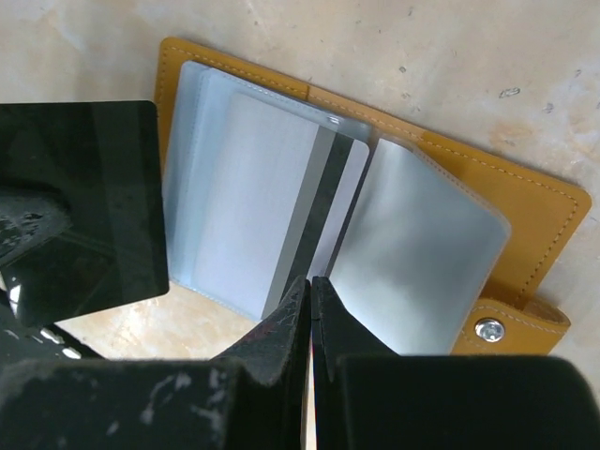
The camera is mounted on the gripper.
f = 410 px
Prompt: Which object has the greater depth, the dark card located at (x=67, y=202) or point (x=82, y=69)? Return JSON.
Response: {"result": "point (x=82, y=69)"}

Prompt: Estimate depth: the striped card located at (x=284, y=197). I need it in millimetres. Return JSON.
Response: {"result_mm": 151}

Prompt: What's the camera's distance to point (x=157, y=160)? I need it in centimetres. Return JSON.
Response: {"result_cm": 14.5}

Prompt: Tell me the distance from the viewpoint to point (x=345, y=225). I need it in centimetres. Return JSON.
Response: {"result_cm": 14.6}

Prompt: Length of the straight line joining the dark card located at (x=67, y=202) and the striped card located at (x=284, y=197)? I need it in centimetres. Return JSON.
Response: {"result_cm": 7.2}

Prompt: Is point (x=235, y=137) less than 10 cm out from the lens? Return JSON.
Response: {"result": false}

